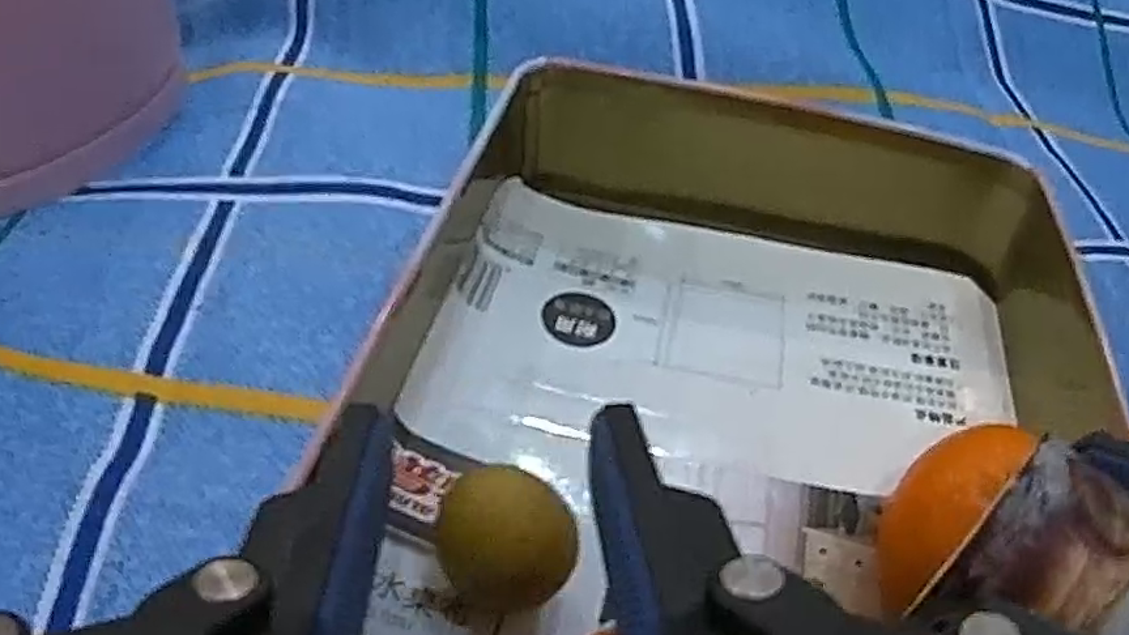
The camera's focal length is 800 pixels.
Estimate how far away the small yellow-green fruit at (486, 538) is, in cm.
13.4
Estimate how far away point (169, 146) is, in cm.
26.1
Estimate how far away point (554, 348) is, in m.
0.191
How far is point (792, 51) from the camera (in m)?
0.292
